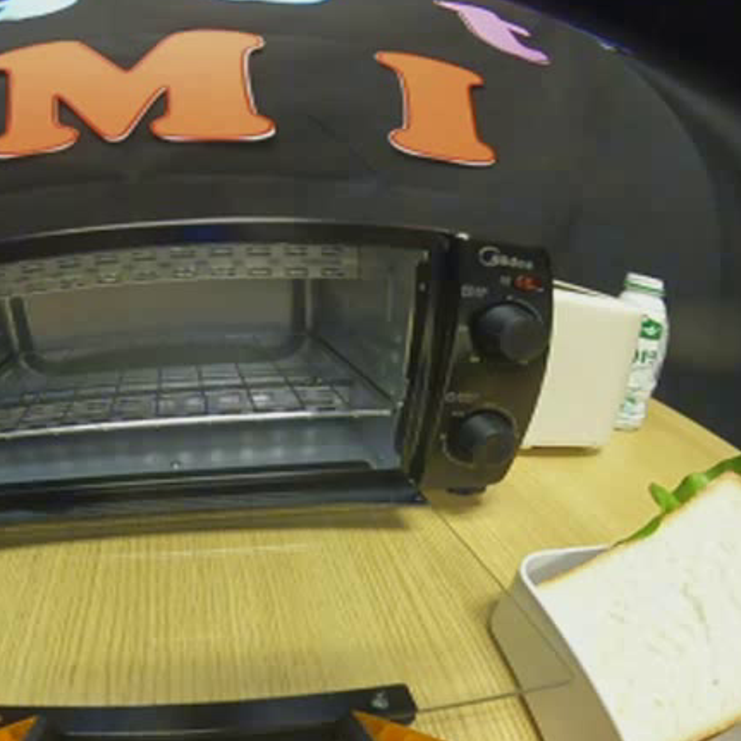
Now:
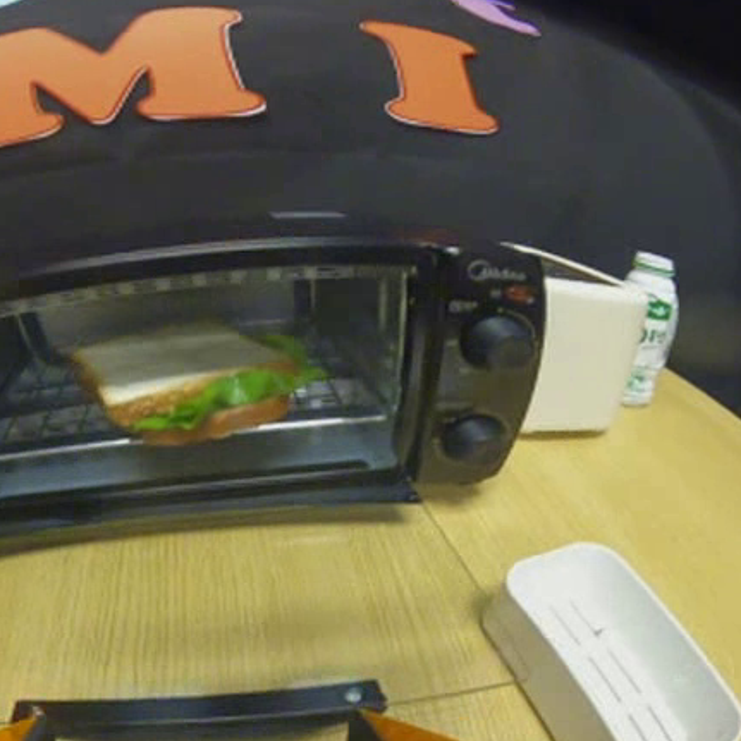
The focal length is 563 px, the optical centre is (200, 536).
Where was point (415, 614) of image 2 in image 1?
[419, 621]
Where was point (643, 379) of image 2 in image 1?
[635, 401]
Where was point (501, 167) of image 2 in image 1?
[493, 196]
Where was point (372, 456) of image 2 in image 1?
[374, 456]
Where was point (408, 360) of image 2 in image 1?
[415, 352]
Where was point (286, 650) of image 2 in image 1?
[281, 657]
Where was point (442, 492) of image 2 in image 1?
[445, 500]
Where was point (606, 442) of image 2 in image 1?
[602, 460]
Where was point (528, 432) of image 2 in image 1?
[528, 444]
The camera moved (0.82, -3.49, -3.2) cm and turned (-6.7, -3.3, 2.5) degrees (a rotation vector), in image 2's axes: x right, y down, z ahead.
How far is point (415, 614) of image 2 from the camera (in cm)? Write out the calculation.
Same point in image 1: (419, 621)
Lens distortion: too large to triangulate
Depth by eye ≈ 27.5 cm
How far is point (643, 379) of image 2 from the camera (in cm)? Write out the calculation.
Same point in image 1: (635, 401)
Lens distortion: too large to triangulate
Depth by eye ≈ 37.0 cm
